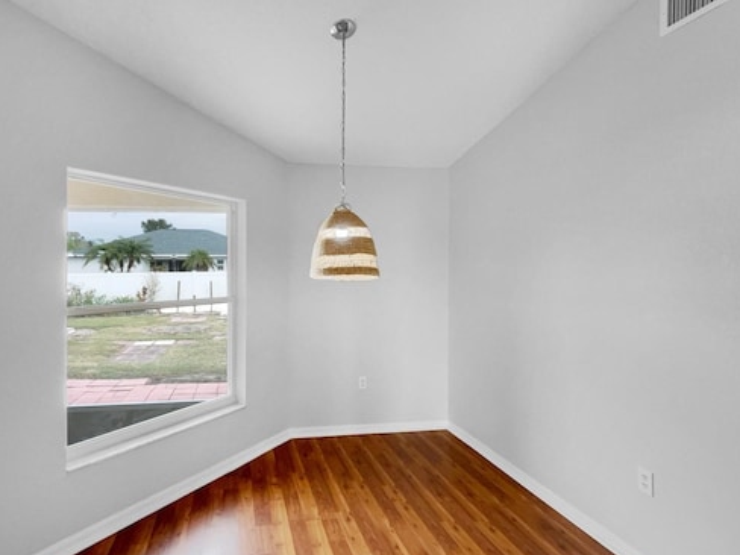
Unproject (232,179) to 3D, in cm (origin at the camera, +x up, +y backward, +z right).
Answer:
(74, -339, -106)

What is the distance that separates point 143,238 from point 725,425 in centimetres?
327

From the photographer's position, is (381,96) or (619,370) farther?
(381,96)

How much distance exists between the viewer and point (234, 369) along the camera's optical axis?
11.6ft

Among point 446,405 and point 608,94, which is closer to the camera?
point 608,94

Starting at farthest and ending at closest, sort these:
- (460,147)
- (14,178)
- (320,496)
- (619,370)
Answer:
1. (460,147)
2. (320,496)
3. (619,370)
4. (14,178)

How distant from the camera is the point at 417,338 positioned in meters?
4.31

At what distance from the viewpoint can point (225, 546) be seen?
7.50 ft

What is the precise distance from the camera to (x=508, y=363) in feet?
11.1

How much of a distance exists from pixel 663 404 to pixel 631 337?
367 millimetres

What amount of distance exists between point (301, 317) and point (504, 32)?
269cm

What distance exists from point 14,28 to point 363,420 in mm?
3677

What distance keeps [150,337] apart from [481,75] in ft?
9.23

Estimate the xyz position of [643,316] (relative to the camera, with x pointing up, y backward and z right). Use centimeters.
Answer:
(-21, -229, 141)

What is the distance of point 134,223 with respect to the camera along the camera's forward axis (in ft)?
9.14

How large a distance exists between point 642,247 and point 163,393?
122 inches

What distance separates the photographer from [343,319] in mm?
4153

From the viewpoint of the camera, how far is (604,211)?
101 inches

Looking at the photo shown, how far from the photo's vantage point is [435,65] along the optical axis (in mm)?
2852

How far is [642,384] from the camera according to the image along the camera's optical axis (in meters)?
2.27

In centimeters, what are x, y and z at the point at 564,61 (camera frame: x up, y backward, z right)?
(135, -287, 122)

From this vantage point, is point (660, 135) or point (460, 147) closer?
point (660, 135)

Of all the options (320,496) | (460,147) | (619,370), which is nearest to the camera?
(619,370)
